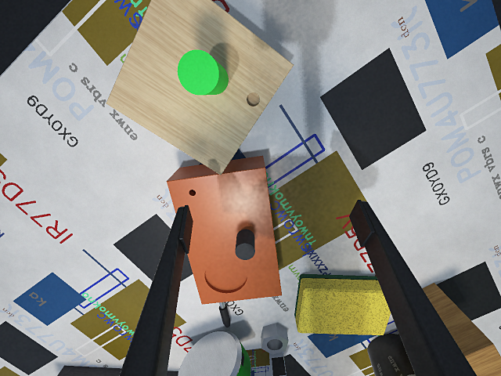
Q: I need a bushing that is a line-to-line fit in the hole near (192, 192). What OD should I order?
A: 0.6 cm
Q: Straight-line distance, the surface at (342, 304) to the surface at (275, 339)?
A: 11.4 cm
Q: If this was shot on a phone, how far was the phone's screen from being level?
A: 21 degrees
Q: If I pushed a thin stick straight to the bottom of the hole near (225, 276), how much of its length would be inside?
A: 0.4 cm
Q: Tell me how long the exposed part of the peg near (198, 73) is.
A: 5.2 cm
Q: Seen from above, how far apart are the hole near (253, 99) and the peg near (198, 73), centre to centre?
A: 2.8 cm
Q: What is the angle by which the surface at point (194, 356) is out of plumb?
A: 0 degrees
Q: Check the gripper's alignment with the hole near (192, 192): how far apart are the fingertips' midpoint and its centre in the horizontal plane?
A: 6.6 cm
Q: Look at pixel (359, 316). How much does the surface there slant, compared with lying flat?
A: 0 degrees
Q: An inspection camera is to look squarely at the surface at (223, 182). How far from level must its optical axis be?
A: 90 degrees
